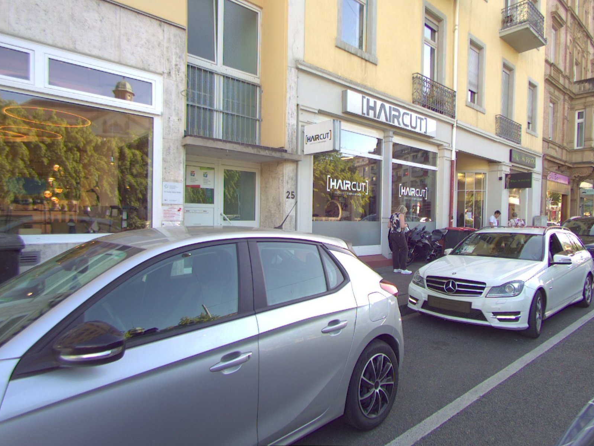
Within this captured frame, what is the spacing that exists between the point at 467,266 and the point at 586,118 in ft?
71.4

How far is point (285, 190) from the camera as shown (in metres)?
7.76

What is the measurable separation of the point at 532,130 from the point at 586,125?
688 cm

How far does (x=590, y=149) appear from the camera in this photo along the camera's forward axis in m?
20.2

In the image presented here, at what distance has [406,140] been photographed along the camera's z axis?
10803mm

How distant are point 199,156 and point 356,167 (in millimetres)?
9942

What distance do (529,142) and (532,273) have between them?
14487 millimetres

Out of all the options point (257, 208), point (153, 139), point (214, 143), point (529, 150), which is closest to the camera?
point (153, 139)

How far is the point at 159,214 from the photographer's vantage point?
6.09m

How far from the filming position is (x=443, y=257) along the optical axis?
6.01m

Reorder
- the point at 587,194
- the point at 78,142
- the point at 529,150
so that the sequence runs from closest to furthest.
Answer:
1. the point at 78,142
2. the point at 529,150
3. the point at 587,194

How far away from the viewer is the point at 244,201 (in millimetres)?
8891

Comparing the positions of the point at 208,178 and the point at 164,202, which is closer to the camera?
the point at 164,202

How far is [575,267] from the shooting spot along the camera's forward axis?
583 centimetres

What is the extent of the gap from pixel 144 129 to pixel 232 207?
9.90 feet

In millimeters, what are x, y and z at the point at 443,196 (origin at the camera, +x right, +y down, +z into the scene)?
(4811, -841, 11981)

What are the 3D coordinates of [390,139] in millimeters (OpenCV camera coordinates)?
(2556, -2201, 9980)

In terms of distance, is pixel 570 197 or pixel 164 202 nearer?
pixel 164 202

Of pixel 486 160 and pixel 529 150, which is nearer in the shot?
pixel 486 160

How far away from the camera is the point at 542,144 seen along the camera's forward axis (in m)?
17.7

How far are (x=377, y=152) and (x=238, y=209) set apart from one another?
4003mm

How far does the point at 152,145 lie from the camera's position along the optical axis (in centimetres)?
601

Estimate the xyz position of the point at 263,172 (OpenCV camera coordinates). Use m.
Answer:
(-0.77, -1.09, 8.29)
